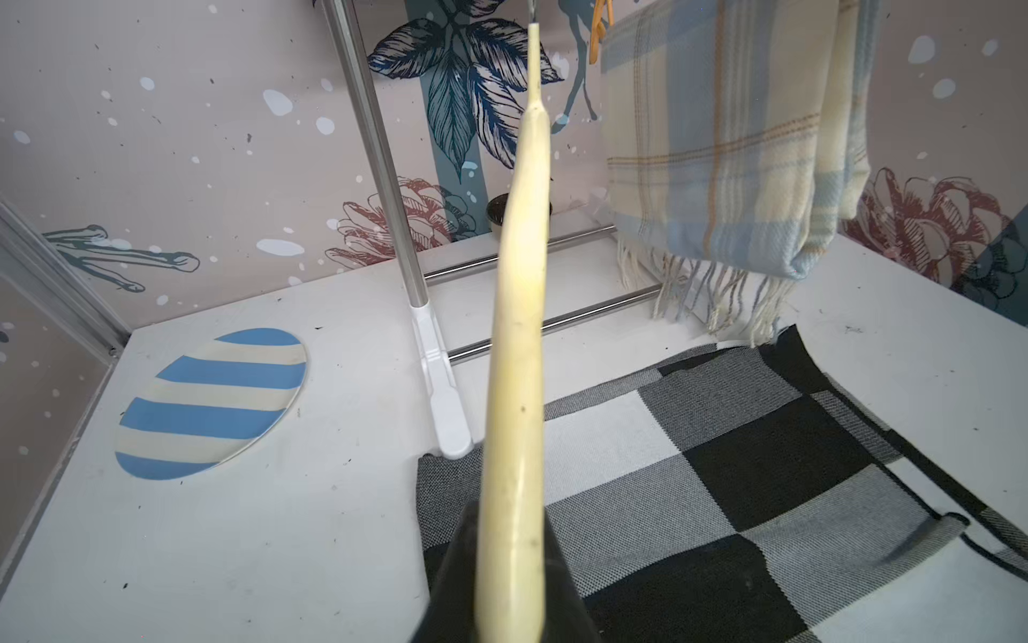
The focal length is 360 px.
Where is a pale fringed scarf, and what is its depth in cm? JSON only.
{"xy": [733, 119], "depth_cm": 28.7}
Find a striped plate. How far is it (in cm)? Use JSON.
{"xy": [212, 403], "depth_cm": 43.1}
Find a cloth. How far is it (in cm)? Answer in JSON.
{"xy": [740, 518], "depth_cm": 31.1}
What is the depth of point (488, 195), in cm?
69.1
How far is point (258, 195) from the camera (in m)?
0.545
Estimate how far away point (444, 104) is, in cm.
58.4
